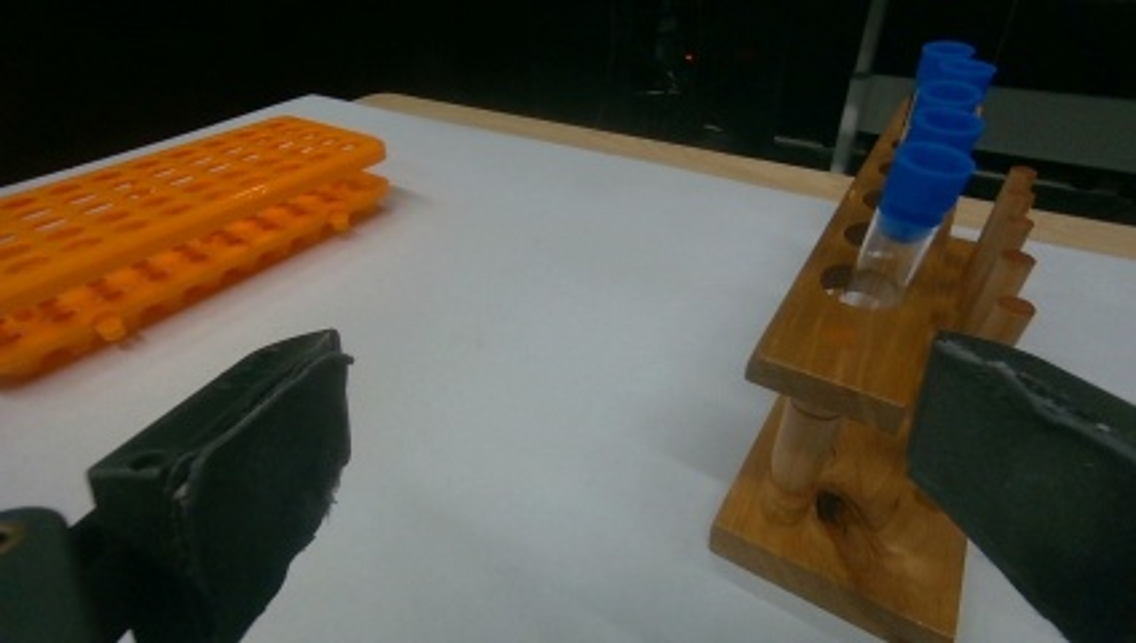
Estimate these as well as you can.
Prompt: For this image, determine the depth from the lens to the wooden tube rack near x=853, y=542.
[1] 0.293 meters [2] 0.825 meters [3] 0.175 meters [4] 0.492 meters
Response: 3

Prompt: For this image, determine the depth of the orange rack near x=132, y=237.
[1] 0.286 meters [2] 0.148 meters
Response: 1

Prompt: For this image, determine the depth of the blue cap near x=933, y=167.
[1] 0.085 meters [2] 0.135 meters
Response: 2

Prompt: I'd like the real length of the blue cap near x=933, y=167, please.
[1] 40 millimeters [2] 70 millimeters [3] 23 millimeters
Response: 3

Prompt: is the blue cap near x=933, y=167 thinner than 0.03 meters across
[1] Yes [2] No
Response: 1

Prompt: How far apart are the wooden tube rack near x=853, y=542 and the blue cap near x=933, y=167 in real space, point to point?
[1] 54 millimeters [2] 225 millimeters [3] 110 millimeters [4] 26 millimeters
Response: 3

